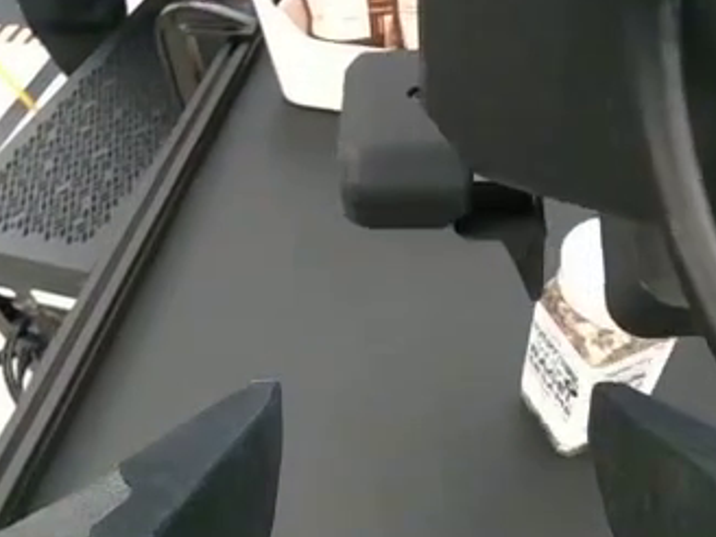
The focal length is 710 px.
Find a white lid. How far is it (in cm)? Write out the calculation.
Position in the image: (579, 263)
Opposite edges: (575, 228), (588, 318)
Span in pixels = √((588 - 575)² + (318 - 228)²) = 91 px
True span ≈ 3.5 cm
Depth = focal length · true span / span in pixels = 710 · 3.5 / 91 = 27.3 cm
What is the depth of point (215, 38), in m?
0.54
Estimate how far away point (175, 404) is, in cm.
35.4
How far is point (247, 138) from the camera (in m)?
0.48
